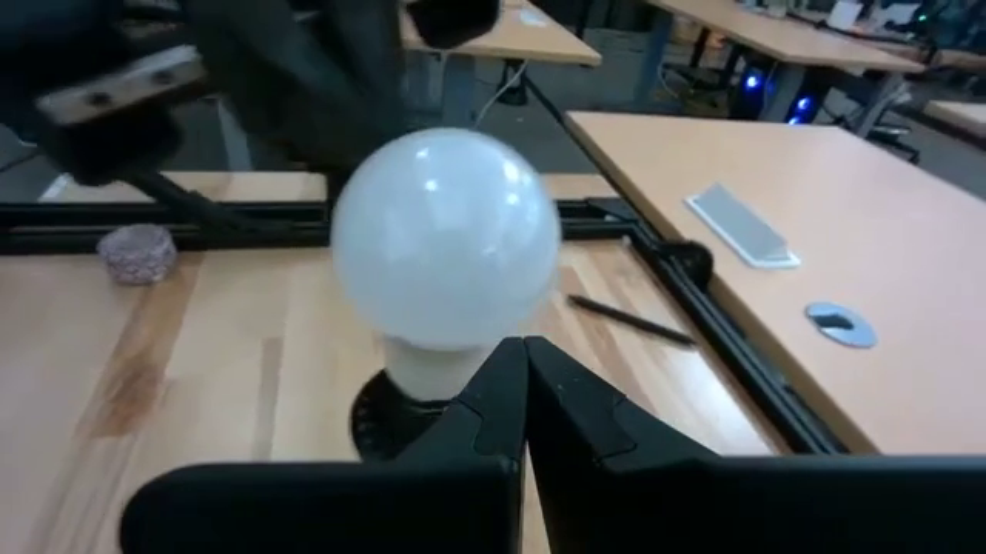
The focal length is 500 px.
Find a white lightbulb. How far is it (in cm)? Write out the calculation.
Position in the image: (447, 228)
Opposite edges: (369, 320), (521, 159)
Span in the image = √((521 − 369)² + (320 − 159)²) = 221 px
Real span ≈ 5.6 cm
Distance from the camera = focal length × real span ÷ span in the image = 500 × 5.6 ÷ 221 = 12.7 cm
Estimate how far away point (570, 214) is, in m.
0.681
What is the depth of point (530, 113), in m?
3.091
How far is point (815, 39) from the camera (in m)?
2.427
